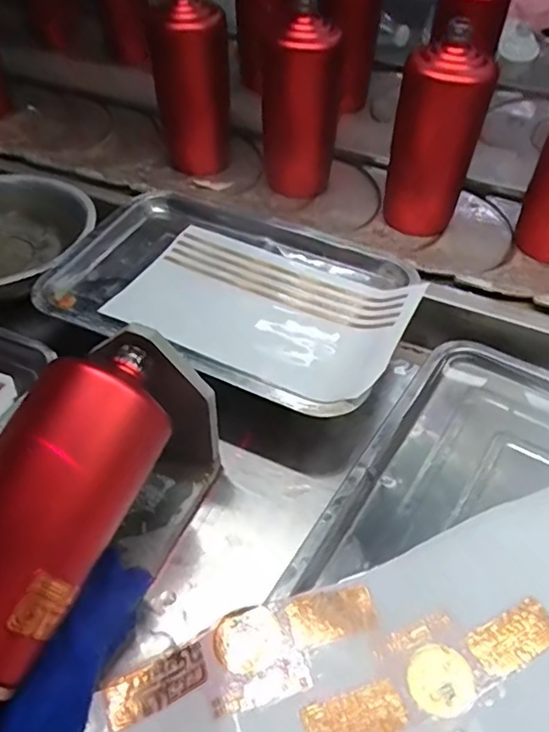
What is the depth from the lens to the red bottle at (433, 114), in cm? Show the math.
Edge pixels: (467, 19), (398, 231)
True span across the view: about 23.0 cm
Span in pixels = sqrt((467 - 398)^2 + (231 - 19)^2) = 223 px
Focal length: about 570 px
Distance from the camera = focal length * true span / span in pixels = 570 * 23.0 / 223 = 58.8 cm
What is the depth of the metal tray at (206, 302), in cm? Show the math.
Edge pixels: (81, 241), (389, 361)
True span across the view: about 30.2 cm
Span in pixels = sqrt((389 - 81)^2 + (361 - 241)^2) = 331 px
Distance from the camera = focal length * true span / span in pixels = 570 * 30.2 / 331 = 52.0 cm
